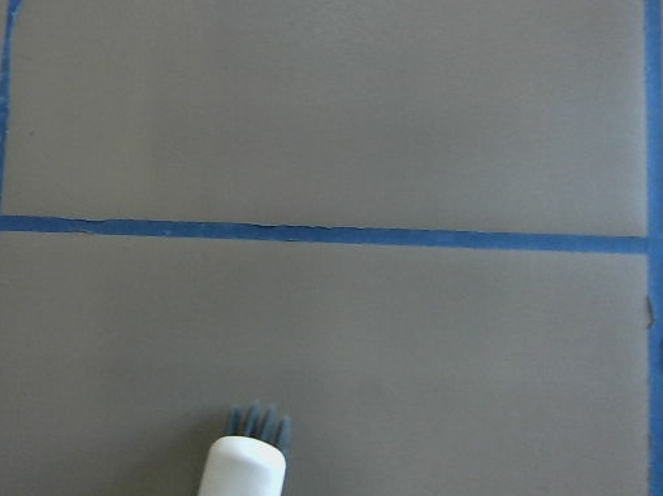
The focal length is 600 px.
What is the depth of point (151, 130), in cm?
37.9
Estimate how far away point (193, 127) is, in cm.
37.7
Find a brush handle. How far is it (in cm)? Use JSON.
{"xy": [243, 473], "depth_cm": 30.3}
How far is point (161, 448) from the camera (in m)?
0.357
